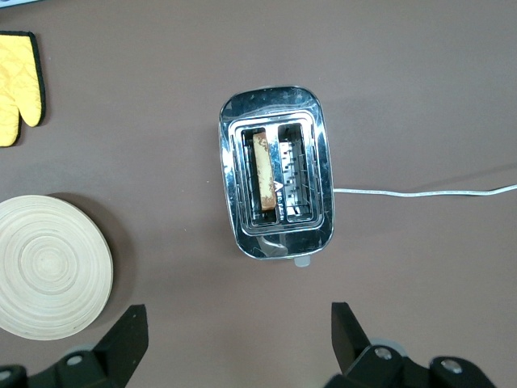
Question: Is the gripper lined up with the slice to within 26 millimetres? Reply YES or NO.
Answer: NO

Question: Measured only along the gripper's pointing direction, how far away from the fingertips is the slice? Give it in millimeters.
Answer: 295 millimetres

